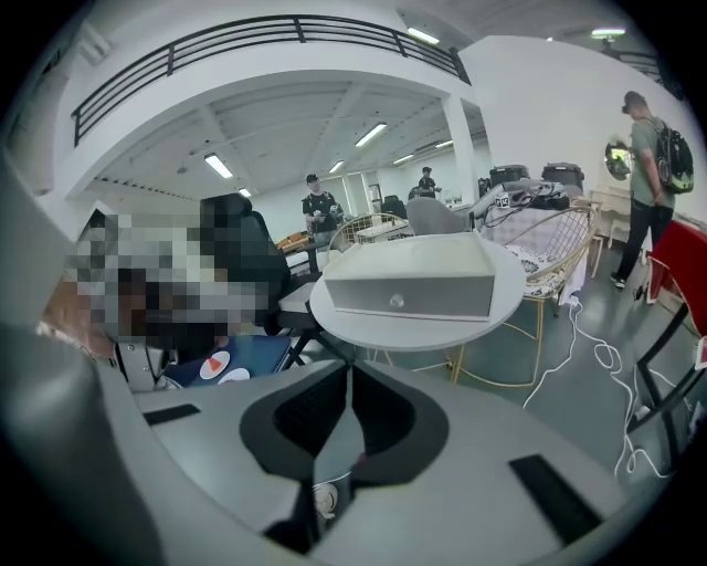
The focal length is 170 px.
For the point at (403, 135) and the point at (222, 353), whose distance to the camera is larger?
The point at (403, 135)
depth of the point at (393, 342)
About 20.2 cm
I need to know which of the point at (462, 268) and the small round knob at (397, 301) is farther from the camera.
The small round knob at (397, 301)
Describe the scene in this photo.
This is a wide fisheye view of a bright, white-walled room with a railed upper level, seen from just behind a dark two-fingered gripper. A round white table stands in the middle, with wire-frame chairs and other furniture around it. A few people are standing further back, and part of the left side is pixelated.
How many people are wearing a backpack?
One person is wearing a backpack.
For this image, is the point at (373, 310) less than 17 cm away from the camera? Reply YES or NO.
NO
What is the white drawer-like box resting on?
The box is resting on the round white table.
